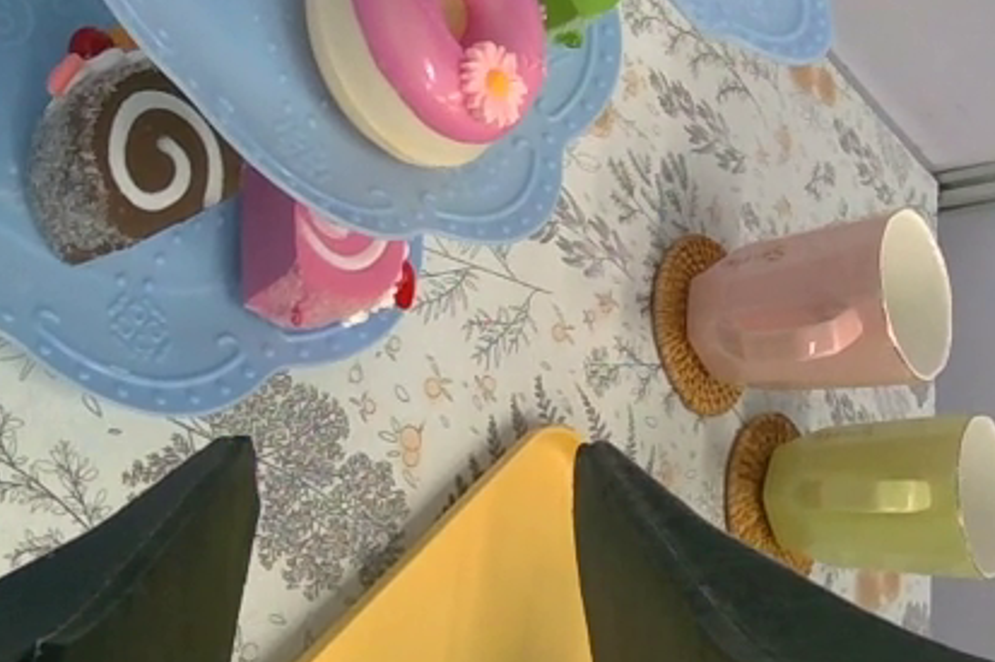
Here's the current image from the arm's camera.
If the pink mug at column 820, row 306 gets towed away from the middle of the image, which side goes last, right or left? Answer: left
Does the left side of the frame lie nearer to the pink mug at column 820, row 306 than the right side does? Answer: no
